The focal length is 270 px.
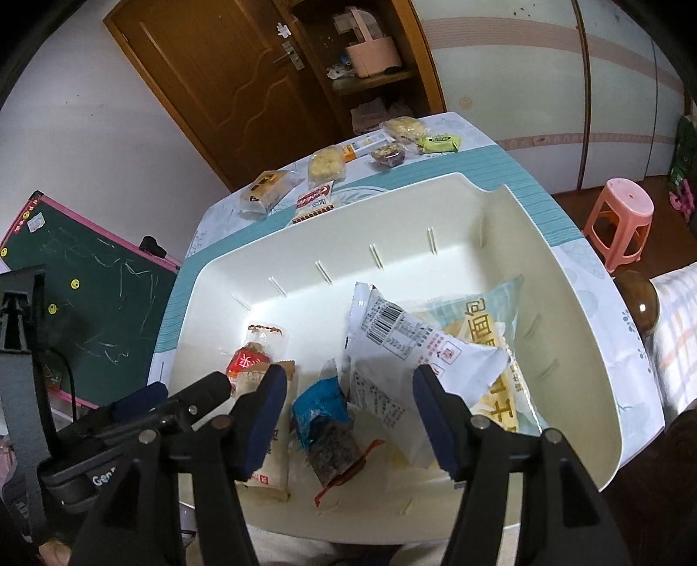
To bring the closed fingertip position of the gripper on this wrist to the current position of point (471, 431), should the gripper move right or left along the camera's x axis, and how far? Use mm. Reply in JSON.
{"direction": "right", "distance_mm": 36}

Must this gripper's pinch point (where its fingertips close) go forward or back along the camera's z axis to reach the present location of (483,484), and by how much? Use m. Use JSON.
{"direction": "back", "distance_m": 0.082}

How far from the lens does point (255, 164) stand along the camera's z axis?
1454 millimetres

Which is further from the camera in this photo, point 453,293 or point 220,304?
point 220,304

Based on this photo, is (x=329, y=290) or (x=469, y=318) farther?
(x=329, y=290)

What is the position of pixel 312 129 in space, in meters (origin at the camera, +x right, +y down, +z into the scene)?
(-0.209, -0.983, 1.308)

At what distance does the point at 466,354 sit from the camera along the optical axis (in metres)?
0.12

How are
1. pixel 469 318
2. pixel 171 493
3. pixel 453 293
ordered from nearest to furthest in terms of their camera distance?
1. pixel 171 493
2. pixel 469 318
3. pixel 453 293

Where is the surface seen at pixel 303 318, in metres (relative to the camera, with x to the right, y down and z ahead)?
(-0.049, 0.021, 0.284)

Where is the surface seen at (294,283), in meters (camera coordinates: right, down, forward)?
(-0.061, -0.019, 0.297)

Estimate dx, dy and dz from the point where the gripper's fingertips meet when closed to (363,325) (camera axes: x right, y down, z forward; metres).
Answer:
(0.008, -0.020, 0.041)

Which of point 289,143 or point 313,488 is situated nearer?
point 313,488

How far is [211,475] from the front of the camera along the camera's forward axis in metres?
0.05

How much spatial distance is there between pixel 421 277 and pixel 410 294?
0.075 feet

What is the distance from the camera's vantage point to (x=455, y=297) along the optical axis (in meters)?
0.23

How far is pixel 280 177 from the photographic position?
0.43 meters

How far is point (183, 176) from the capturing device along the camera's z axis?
1158mm

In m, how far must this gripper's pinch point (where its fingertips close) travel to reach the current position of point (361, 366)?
0.03

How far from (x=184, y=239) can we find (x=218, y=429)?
138.1cm

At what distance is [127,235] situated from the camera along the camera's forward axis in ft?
2.63

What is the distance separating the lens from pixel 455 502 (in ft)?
0.40

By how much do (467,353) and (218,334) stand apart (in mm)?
249

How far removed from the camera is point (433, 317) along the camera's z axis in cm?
20.2

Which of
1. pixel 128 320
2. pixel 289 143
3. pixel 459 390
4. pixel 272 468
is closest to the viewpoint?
pixel 459 390

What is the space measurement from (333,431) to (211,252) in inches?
16.61

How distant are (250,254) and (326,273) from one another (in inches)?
3.29

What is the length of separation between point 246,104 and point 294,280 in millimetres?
1445
